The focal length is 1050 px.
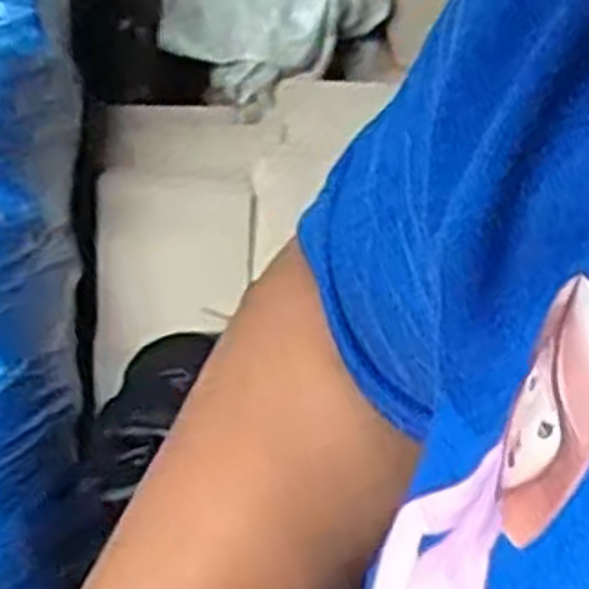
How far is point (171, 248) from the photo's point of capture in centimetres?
72.3

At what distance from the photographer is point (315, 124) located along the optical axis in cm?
74.1

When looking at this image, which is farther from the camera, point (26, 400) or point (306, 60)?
point (306, 60)

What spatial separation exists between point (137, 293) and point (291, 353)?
0.408 m

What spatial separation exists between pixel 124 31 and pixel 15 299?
197mm

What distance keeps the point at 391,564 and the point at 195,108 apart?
569 mm

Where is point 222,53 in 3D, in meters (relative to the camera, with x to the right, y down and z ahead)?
(-0.049, -0.169, 0.747)

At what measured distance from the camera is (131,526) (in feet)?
1.089

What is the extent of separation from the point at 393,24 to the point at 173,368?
0.985 ft

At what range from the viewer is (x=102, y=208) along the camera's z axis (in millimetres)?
695

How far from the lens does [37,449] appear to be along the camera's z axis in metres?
0.647

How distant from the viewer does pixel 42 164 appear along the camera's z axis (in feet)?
2.116

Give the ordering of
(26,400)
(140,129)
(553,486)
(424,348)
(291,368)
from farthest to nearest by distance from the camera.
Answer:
1. (140,129)
2. (26,400)
3. (291,368)
4. (424,348)
5. (553,486)

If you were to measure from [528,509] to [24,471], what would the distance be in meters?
0.516

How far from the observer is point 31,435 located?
0.646m

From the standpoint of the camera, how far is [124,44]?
70.9 centimetres

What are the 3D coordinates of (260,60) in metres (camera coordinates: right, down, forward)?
(-0.022, -0.159, 0.726)

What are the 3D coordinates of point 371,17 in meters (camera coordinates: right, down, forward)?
(0.055, -0.197, 0.749)

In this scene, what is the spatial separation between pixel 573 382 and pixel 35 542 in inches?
20.85

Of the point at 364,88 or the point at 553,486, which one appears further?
the point at 364,88

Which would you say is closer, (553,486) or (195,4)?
(553,486)

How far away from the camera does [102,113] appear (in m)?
0.705

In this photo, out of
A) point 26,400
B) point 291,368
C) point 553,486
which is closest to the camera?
point 553,486
